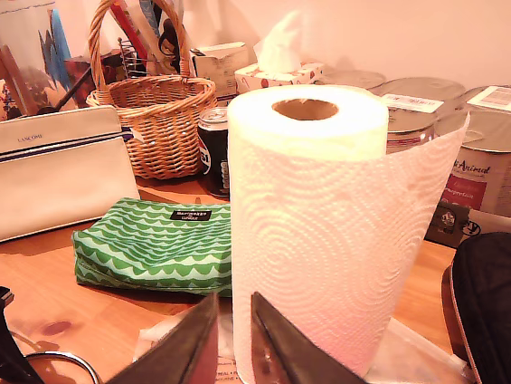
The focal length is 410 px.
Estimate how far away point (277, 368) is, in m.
0.090
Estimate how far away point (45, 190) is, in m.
0.537
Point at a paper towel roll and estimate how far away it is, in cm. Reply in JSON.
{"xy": [333, 213], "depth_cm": 20.2}
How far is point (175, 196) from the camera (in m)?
0.607
